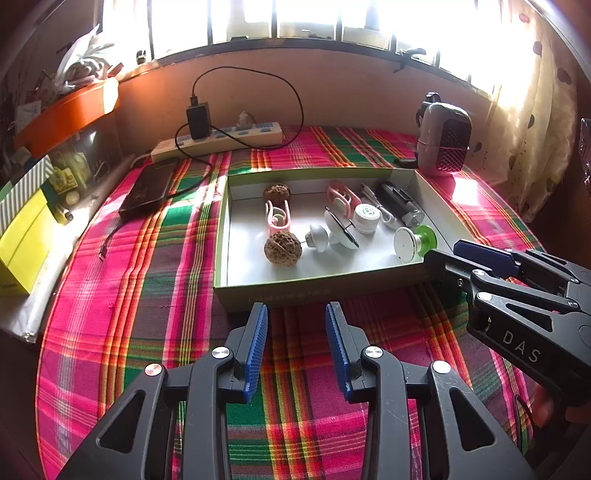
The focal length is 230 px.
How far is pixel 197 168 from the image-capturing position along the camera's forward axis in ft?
1.09

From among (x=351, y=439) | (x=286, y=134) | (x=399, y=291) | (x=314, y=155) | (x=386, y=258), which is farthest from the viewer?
(x=286, y=134)

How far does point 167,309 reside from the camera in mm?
165

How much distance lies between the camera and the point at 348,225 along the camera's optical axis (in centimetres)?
23.2

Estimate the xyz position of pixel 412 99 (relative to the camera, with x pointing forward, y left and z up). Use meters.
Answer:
(0.427, -0.298, 0.385)

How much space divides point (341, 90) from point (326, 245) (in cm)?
42.9

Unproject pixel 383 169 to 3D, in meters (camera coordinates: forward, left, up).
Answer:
(0.253, -0.109, 0.101)

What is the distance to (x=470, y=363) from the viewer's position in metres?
0.13

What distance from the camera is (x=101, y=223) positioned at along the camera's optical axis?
237 millimetres

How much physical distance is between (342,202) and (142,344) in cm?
23.1

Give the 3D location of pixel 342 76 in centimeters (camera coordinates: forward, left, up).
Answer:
(39.0, -10.6, 38.9)

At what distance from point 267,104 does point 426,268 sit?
0.47 meters

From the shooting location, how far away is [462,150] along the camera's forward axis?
0.953ft

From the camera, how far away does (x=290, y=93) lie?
16.33 inches

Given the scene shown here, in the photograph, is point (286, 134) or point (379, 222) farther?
point (286, 134)

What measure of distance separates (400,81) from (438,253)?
51.4 cm

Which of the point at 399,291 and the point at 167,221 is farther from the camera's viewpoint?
the point at 167,221

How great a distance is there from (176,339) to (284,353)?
84 millimetres

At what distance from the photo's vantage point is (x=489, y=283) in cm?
8.1

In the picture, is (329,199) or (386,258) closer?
(386,258)

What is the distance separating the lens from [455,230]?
20.3 cm

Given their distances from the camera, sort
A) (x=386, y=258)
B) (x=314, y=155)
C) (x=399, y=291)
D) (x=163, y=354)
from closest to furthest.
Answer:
(x=163, y=354)
(x=399, y=291)
(x=386, y=258)
(x=314, y=155)

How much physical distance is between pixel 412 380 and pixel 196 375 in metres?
0.07
